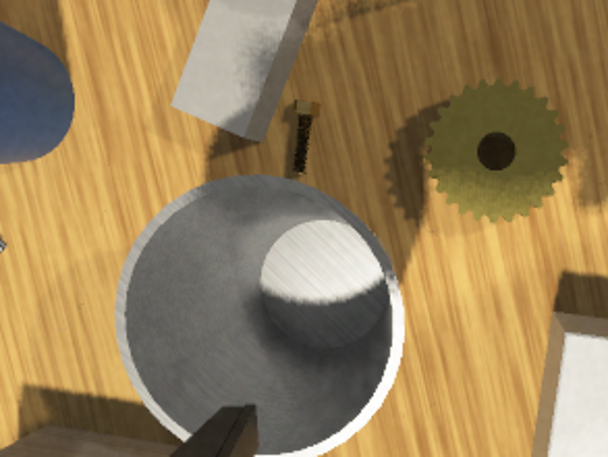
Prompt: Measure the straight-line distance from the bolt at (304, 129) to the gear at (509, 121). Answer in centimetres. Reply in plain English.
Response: Just about 8.0 cm.

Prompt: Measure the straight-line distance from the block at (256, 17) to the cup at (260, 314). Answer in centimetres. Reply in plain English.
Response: Just about 11.2 cm.

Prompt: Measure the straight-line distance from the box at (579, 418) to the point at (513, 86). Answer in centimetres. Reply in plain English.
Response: Just about 12.0 cm.

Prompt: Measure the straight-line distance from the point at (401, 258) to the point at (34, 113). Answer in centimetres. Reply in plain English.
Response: Just about 14.6 cm.

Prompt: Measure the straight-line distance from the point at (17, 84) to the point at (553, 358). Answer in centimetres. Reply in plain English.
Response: Just about 21.3 cm.

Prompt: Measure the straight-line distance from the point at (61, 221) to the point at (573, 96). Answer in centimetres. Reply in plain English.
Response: Just about 21.5 cm.

